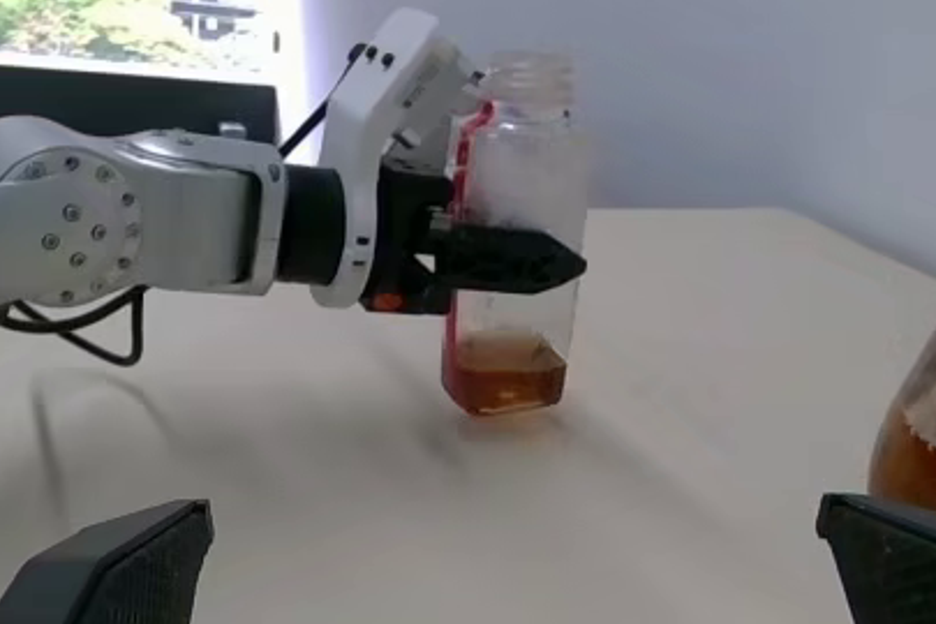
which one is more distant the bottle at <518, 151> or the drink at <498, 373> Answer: drink
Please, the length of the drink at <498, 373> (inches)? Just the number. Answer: 2.4
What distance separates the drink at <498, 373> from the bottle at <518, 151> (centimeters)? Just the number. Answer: 11.1
